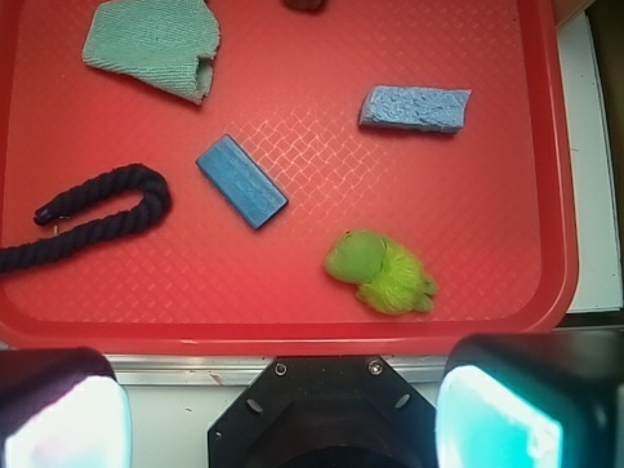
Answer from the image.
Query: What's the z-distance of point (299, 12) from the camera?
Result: 31 cm
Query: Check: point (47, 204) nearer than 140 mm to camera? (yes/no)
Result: no
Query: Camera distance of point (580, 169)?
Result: 32 cm
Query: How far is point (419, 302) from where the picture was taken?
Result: 28 cm
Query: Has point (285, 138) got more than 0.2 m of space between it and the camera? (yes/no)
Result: yes
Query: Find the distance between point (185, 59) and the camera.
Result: 29 cm
